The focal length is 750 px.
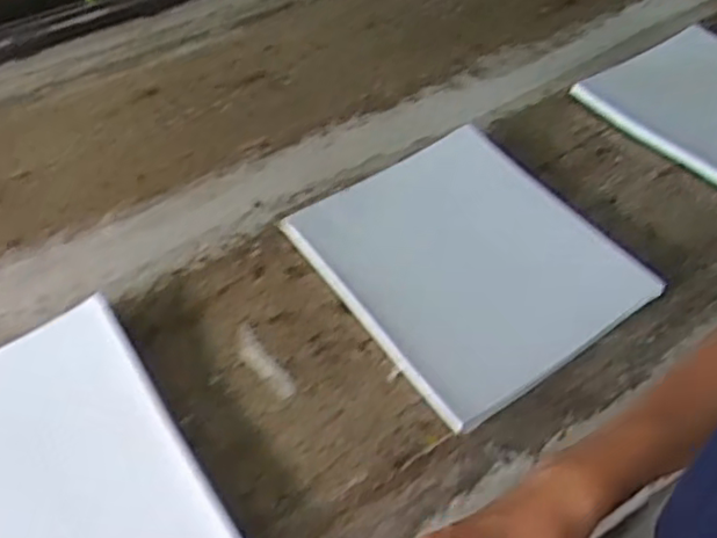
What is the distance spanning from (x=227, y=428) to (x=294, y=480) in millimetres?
68

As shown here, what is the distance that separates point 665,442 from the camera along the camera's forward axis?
0.39 meters

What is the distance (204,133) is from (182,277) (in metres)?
0.22

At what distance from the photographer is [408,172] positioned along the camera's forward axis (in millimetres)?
740

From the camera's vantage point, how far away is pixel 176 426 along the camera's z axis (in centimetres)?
56.1

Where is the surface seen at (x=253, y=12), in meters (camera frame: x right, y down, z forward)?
(-0.147, -0.361, 1.049)

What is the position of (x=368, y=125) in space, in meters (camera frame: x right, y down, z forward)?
(0.011, -0.158, 0.825)

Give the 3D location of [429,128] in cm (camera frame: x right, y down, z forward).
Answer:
(7.8, -15.3, 81.3)

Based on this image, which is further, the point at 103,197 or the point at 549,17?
the point at 549,17

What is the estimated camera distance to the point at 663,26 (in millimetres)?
982

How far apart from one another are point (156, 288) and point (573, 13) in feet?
2.23

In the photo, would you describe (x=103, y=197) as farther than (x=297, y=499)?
Yes

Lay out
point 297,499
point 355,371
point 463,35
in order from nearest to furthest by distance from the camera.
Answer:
point 297,499 < point 355,371 < point 463,35

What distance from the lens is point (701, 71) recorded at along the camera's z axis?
86.3cm

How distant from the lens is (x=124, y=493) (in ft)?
1.87

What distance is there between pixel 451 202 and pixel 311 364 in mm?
222

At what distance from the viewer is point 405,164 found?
2.454 feet

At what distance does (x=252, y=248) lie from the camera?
704 mm

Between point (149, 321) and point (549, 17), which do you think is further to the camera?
point (549, 17)

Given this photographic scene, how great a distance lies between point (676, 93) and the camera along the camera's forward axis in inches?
32.99

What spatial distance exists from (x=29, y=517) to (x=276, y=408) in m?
0.19

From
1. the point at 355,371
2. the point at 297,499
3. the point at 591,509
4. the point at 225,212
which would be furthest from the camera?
the point at 225,212

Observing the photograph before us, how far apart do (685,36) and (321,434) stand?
68.9cm
